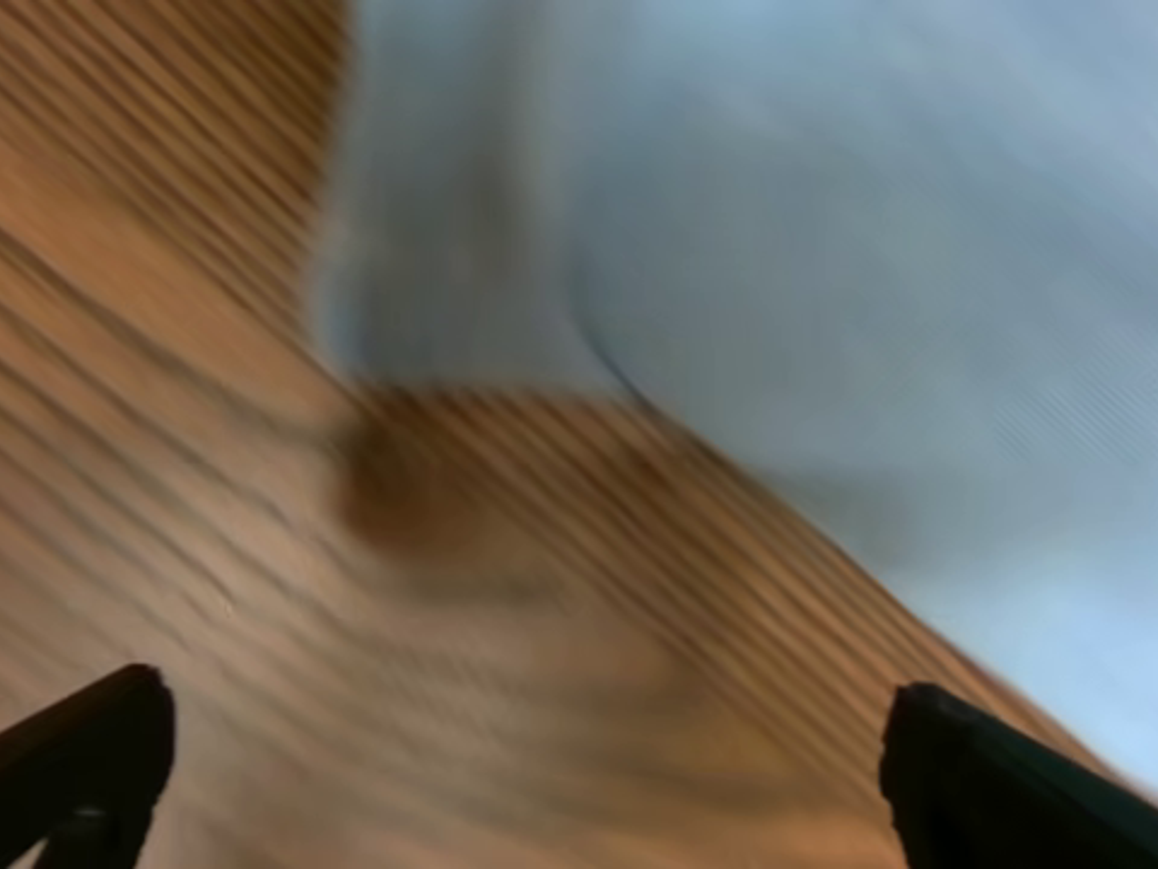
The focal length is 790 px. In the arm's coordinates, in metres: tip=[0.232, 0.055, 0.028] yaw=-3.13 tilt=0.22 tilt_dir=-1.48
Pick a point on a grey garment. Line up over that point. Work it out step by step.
Grey garment: at (903, 228)
Where the gripper would land: (532, 590)
Error right in the image ≈ 0.054 m
Error up in the image ≈ 0.058 m
Image right, in the arm's axes = (cos(yaw), sin(yaw)) = (cos(-3.13), sin(-3.13)) = (-1.000, -0.012)
Image up, in the arm's axes = (-sin(yaw), cos(yaw)) = (0.012, -1.000)
Move = error right × image right + error up × image up = 0.054 × (-1.000, -0.012) + 0.058 × (0.012, -1.000) = (-0.053, -0.059) m
New position = tip + move = (0.232, 0.055) + (-0.053, -0.059) = (0.179, -0.004) m
Distance to move = √((-0.053)² + (-0.059)²) = 0.079 m
Lined up before moving (within 0.02 m)? 0.079 ≥ 0.02, so no
